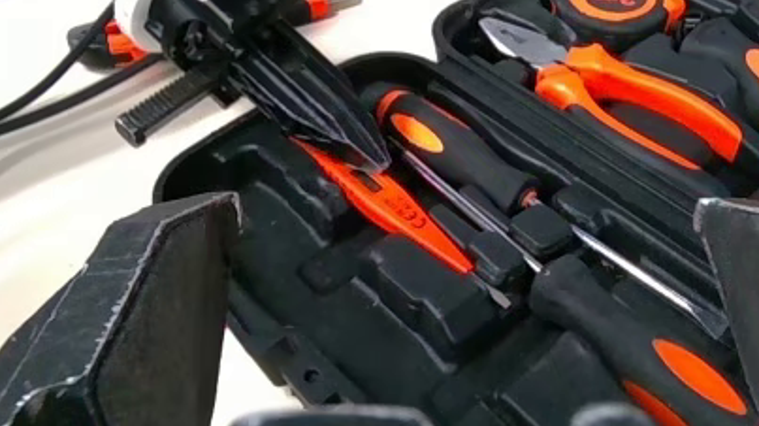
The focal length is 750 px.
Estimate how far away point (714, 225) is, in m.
0.098
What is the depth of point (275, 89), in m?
0.303
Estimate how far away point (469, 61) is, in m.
0.338
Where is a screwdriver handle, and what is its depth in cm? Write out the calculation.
Pixel: (665, 377)
Opposite edges: (632, 398), (675, 341)
Size in pixels = sqrt((675 - 632)^2 + (398 - 341)^2) = 71 px
Actual size ≈ 2.3 cm
Depth = focal length * actual size / size in pixels = 750 * 2.3 / 71 = 24.3 cm
